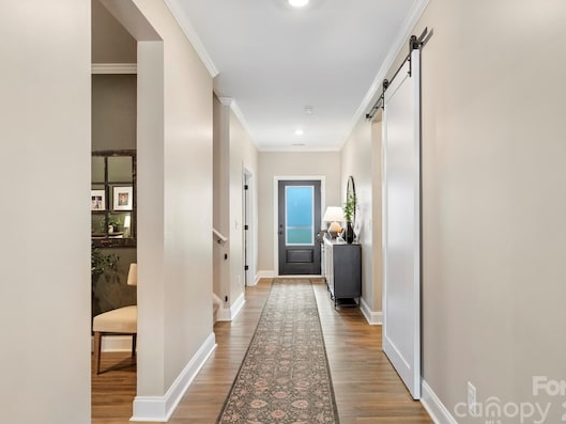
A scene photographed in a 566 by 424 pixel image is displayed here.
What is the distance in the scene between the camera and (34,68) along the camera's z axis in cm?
128

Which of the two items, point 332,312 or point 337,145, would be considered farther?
point 337,145

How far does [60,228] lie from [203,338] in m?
2.20

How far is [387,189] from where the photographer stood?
335cm

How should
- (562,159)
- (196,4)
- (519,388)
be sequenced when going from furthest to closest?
(196,4) > (519,388) > (562,159)

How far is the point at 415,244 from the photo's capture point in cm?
255

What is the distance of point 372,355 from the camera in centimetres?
345

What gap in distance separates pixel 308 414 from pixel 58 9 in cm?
236

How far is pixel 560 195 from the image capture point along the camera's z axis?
3.92ft

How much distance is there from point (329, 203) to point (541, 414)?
658 cm

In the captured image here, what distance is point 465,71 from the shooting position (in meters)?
1.88

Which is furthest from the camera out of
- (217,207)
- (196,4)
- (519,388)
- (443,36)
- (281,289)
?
(281,289)

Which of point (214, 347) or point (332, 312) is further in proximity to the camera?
point (332, 312)

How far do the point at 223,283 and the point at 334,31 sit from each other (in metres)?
3.03

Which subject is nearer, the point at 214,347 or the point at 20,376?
the point at 20,376

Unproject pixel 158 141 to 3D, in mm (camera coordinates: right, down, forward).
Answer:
(-747, -426, 2436)

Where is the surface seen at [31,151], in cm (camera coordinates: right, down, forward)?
(-78, -19, 127)

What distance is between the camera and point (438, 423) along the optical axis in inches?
87.5

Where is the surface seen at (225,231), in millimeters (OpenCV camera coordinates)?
(-676, 227, 4719)

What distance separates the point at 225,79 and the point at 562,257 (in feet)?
11.3

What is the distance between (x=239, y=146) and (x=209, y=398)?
3601 millimetres

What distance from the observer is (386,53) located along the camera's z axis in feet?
10.6

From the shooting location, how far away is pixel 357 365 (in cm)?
321
